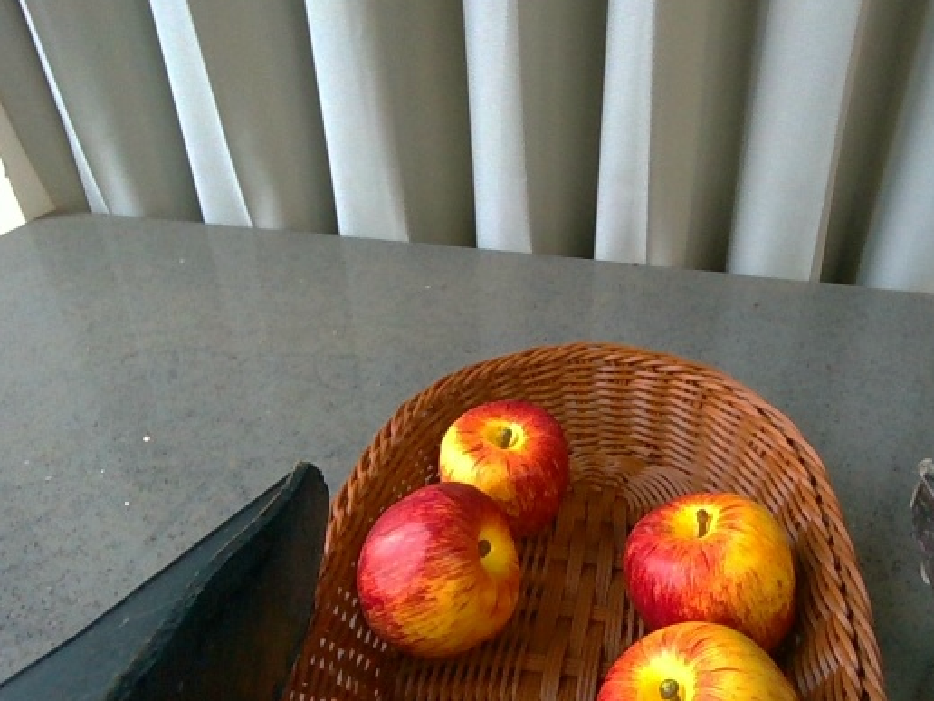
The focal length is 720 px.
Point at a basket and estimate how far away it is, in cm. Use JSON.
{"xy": [659, 426], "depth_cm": 44.4}
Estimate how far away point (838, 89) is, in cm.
58.0
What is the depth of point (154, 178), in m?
0.79
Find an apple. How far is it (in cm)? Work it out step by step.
Location: (437, 573)
Opposite edges: (438, 484), (438, 656)
Size in pixels = 656 - 484 = 172 px
True size: about 7.1 cm
Distance from the camera = focal length * true size / size in pixels = 720 * 7.1 / 172 = 29.7 cm
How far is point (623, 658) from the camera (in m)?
0.28
